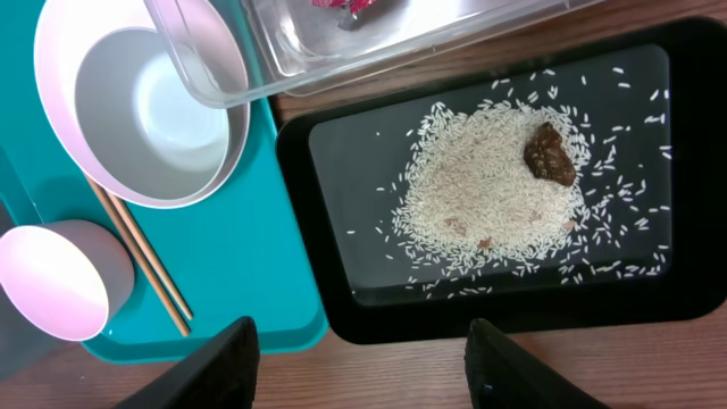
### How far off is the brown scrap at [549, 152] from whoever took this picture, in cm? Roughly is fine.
25 cm.

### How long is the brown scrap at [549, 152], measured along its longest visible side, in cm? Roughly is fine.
4 cm.

